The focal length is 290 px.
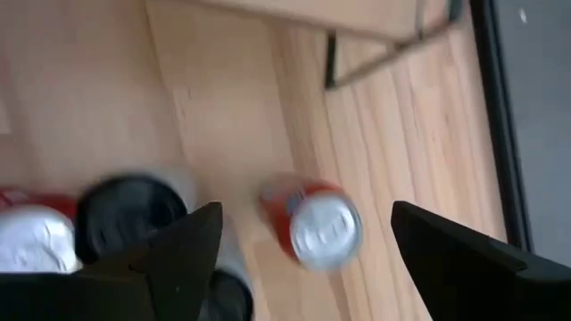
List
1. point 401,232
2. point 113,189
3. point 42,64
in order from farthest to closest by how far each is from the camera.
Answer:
point 42,64 → point 113,189 → point 401,232

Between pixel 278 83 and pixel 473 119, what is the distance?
0.871ft

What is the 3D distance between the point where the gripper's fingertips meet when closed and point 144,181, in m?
0.086

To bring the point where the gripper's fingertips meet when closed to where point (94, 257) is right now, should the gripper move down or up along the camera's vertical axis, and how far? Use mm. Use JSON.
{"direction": "down", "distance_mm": 28}

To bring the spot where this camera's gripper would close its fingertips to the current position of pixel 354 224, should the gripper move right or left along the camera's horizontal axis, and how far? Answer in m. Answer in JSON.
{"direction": "right", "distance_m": 0.040}

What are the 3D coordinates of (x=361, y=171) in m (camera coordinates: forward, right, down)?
(0.342, 0.092, 0.013)

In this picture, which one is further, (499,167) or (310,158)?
(499,167)

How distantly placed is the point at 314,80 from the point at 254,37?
7.9cm

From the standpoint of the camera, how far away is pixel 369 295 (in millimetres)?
352

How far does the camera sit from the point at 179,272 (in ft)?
0.239

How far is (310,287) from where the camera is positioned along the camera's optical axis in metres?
0.332

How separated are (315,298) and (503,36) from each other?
1.341 ft

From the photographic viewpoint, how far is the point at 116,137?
27.9 centimetres

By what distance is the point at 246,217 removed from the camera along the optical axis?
12.25 inches

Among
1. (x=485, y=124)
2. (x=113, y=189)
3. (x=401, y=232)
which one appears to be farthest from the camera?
(x=485, y=124)

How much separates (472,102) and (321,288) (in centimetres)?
30.7

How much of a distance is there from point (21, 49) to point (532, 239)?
0.631 m

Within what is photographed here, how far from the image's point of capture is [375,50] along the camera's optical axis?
13.43 inches

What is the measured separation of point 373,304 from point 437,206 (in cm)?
14.8

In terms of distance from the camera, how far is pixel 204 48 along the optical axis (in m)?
0.295

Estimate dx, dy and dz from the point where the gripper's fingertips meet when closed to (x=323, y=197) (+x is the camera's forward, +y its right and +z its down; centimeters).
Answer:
(9.2, 1.7, 0.7)

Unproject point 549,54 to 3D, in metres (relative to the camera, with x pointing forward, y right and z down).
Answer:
(0.394, 0.365, -0.146)

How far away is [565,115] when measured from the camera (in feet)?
1.334

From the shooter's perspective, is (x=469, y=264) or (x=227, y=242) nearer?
(x=469, y=264)

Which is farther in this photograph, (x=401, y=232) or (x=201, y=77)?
(x=201, y=77)

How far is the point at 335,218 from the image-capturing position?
0.665 ft

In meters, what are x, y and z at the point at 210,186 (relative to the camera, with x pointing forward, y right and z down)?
(0.301, -0.077, 0.027)
